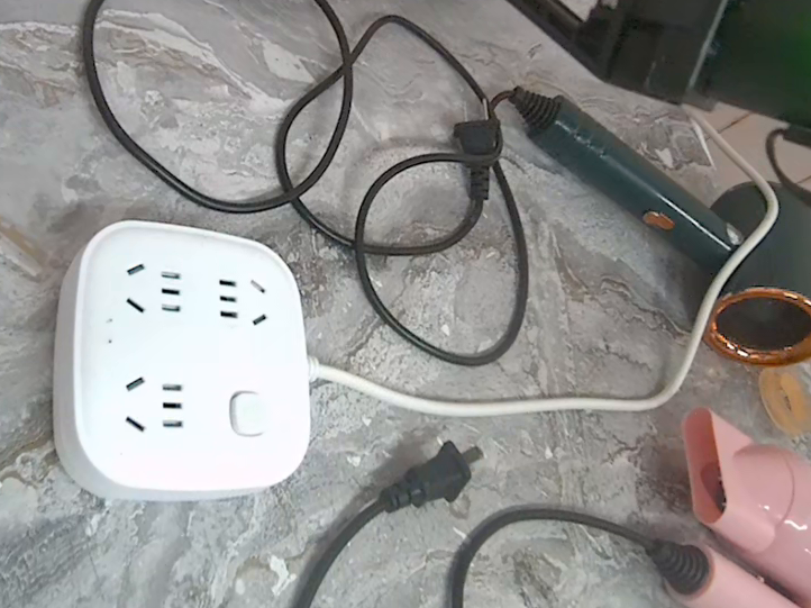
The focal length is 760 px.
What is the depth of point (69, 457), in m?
0.263
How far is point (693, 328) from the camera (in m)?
0.488
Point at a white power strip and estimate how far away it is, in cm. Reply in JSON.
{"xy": [181, 310], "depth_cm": 29.1}
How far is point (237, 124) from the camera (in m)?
0.381
